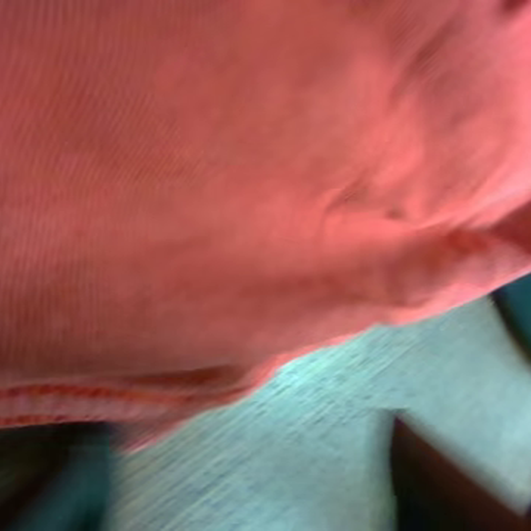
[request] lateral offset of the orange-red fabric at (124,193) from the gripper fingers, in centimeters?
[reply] 1.8 cm left
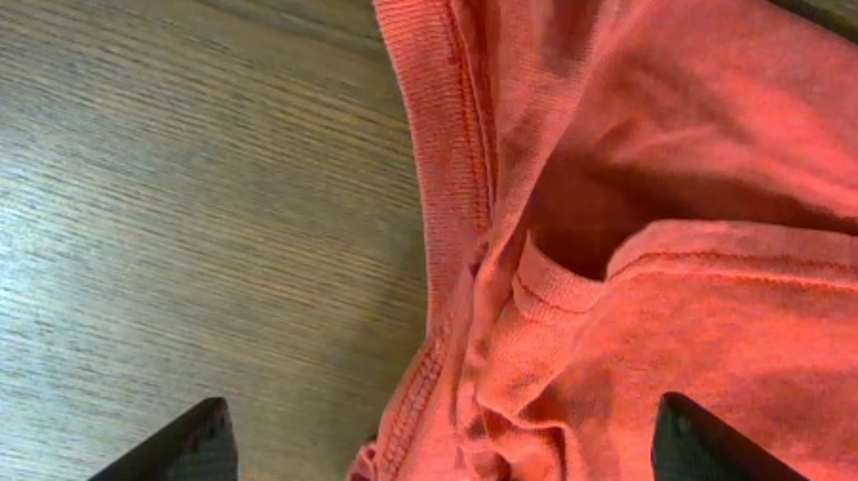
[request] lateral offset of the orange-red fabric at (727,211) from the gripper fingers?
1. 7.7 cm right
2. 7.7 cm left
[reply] 1
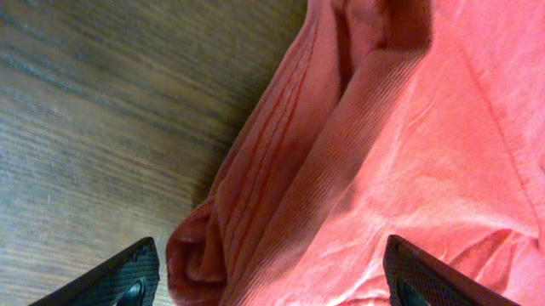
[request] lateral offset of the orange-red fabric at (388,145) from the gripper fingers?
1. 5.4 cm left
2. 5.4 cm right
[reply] 2
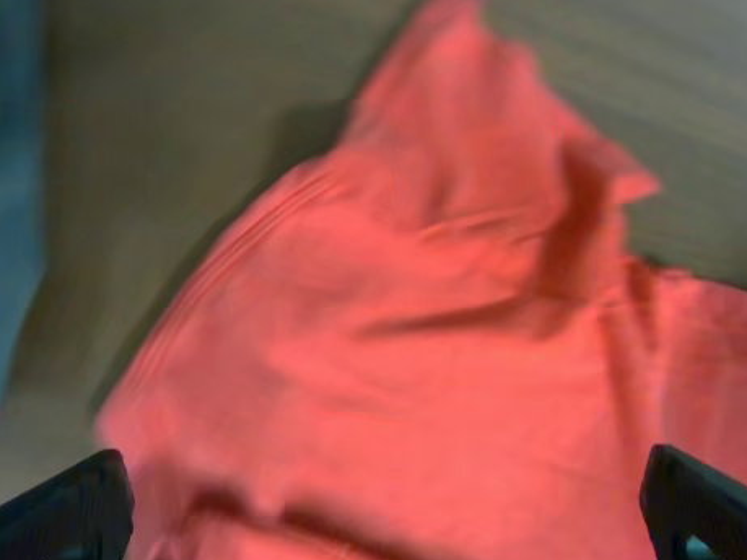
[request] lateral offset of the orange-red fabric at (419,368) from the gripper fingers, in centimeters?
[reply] 1.6 cm right
